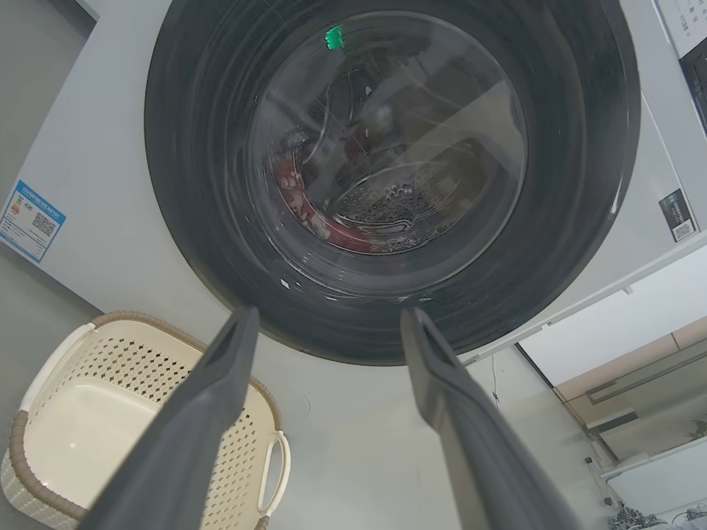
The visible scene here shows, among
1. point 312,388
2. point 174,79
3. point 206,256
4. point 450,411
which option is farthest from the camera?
point 312,388

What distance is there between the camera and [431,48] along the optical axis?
339 millimetres

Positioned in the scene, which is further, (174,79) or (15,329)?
(15,329)

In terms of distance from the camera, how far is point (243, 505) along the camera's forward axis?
38.5 centimetres

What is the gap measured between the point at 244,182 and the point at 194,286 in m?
0.156

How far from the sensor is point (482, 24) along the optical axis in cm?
30.6

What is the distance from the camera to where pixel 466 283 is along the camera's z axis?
41.5cm

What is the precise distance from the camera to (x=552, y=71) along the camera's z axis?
30.3 centimetres

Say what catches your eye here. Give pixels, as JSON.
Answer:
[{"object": "clothes", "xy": [307, 213]}]

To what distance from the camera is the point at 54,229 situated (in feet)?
1.309

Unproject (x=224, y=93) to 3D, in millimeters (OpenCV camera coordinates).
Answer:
(-124, -165, 336)

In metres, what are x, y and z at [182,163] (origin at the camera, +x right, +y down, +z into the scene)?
(-0.173, -0.102, 0.351)

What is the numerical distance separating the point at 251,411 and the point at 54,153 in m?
0.376

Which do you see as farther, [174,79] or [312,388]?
[312,388]

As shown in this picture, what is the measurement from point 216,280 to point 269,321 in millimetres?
80

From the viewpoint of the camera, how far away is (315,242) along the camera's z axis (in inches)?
17.69

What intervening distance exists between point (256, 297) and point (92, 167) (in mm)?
225

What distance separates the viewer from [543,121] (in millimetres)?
333
